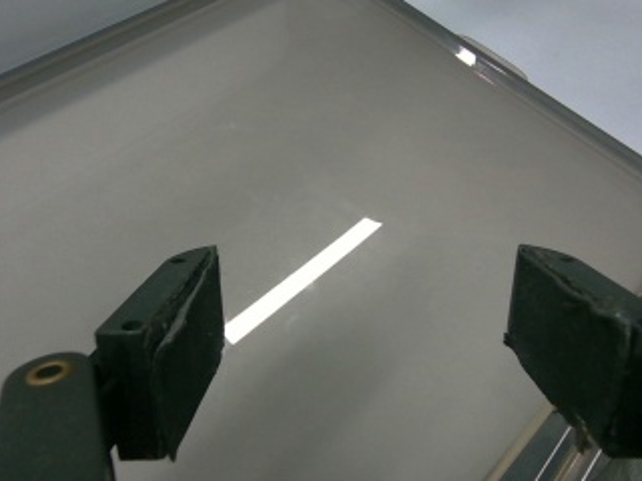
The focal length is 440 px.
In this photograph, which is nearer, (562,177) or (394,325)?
(394,325)

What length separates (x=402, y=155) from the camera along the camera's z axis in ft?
0.57

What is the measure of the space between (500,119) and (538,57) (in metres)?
0.05

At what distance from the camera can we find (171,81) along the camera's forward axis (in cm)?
18.4

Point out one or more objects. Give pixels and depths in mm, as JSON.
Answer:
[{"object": "metal tray", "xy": [309, 151], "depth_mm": 171}]

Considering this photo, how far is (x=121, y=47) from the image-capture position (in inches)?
7.48

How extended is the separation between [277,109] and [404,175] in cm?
5.9

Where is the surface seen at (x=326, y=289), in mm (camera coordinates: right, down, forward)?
(2, 16, 144)

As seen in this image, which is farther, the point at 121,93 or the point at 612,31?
the point at 612,31

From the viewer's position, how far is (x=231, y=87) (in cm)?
18.4

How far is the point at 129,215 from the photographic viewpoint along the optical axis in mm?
152

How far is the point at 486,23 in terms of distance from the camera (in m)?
0.22

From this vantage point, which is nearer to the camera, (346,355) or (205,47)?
(346,355)

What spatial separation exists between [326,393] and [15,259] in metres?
0.11

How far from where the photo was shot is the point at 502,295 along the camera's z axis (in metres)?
0.15

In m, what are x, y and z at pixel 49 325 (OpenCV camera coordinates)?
(-0.082, 0.026, 0.133)

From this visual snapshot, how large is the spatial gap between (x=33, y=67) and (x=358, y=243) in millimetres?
150

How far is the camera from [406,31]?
0.21 m
